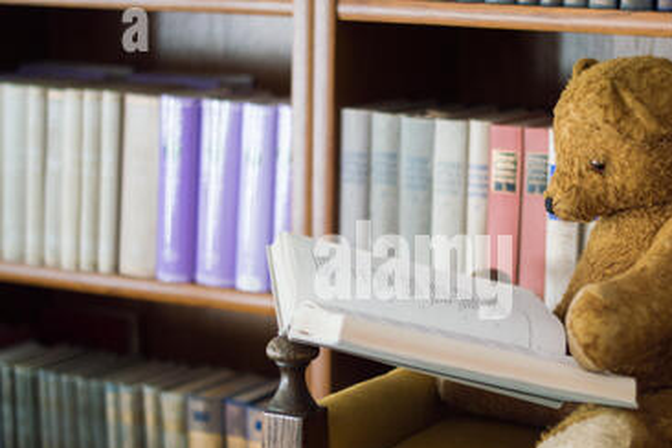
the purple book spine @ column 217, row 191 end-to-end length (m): 0.21
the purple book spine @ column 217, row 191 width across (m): 0.04
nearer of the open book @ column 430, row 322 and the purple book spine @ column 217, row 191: open book
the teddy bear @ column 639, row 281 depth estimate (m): 1.42
